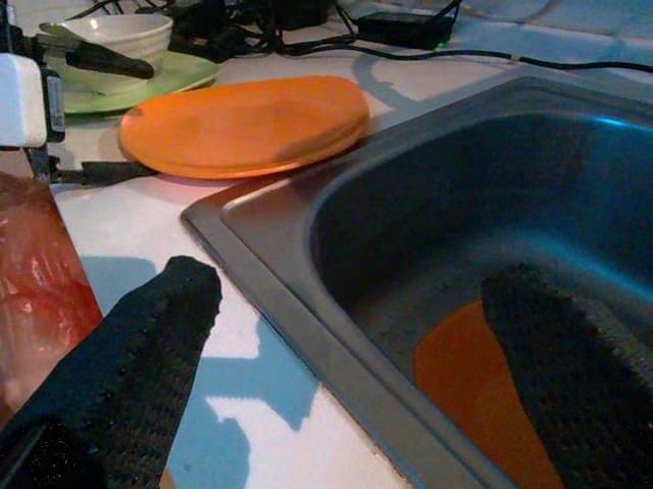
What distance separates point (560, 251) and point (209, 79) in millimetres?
448

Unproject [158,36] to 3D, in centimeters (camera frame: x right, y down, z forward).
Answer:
(-18.8, -23.0, 46.1)

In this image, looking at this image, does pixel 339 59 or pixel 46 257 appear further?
pixel 339 59

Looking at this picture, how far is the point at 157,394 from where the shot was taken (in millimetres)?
70

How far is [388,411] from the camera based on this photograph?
16.8cm

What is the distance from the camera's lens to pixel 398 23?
0.589 meters

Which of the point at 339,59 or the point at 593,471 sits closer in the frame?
the point at 593,471

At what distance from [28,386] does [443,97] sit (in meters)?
0.565

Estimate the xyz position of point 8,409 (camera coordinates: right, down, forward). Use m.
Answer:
(-0.361, 0.195, 0.466)

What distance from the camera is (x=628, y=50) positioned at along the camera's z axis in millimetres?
431

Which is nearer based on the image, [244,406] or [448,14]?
[244,406]

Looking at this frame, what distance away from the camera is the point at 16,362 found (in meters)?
0.458

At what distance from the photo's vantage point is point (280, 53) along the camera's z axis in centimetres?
61.3

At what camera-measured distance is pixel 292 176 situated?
1.058 feet

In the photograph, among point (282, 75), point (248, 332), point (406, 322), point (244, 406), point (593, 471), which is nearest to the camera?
point (593, 471)

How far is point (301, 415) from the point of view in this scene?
171mm

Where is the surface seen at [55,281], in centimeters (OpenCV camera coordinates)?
(-30.2, 4.8, 45.7)

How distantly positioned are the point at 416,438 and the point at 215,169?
0.775ft

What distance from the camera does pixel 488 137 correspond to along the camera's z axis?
40.4 cm

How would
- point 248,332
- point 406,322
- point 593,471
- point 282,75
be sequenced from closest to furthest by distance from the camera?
point 593,471, point 248,332, point 406,322, point 282,75

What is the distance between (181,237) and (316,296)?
108 millimetres

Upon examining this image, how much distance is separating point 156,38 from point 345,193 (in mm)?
312

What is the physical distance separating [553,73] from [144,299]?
0.532 metres
